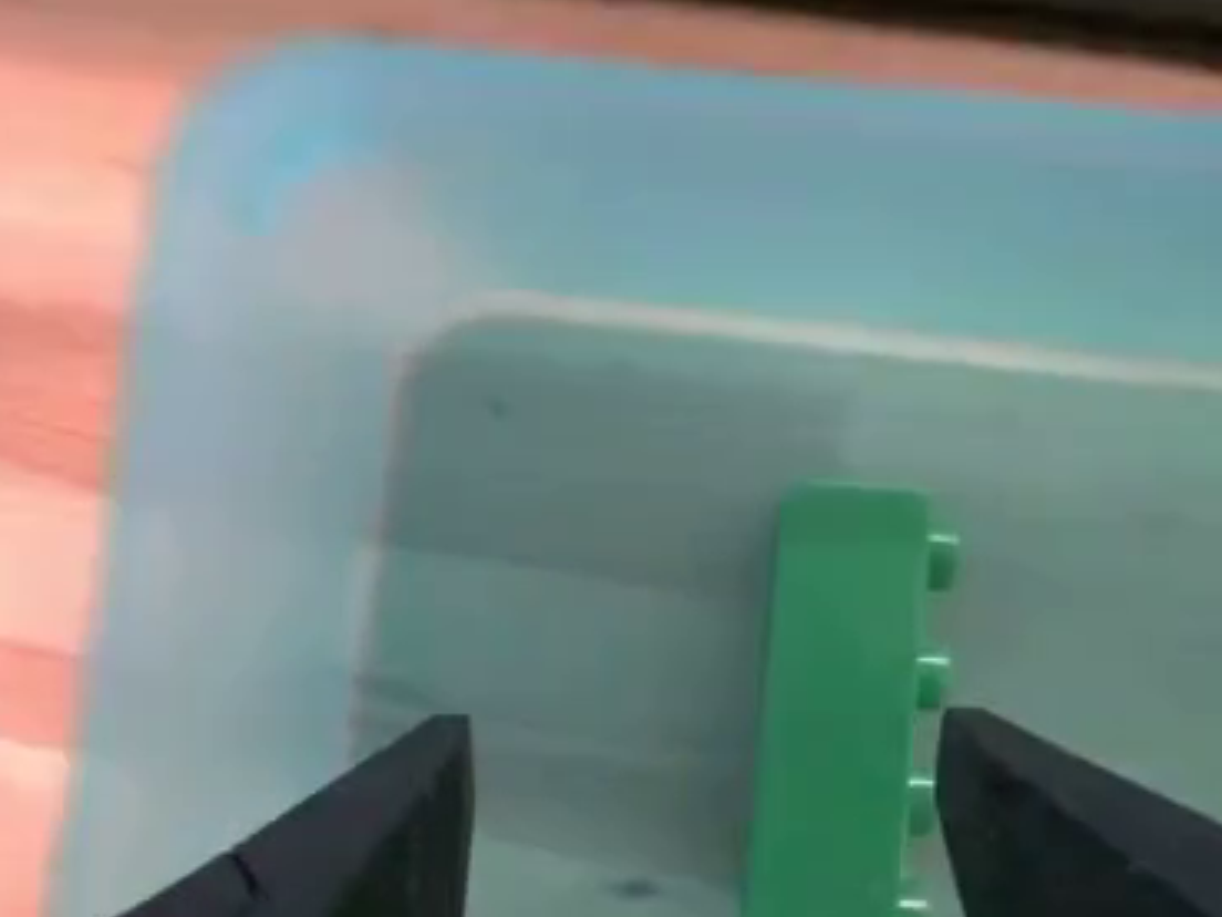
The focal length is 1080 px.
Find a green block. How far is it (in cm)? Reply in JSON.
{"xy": [835, 912], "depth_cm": 15.0}
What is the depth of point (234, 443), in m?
0.184
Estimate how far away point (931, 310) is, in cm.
17.2
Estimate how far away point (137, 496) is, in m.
0.185
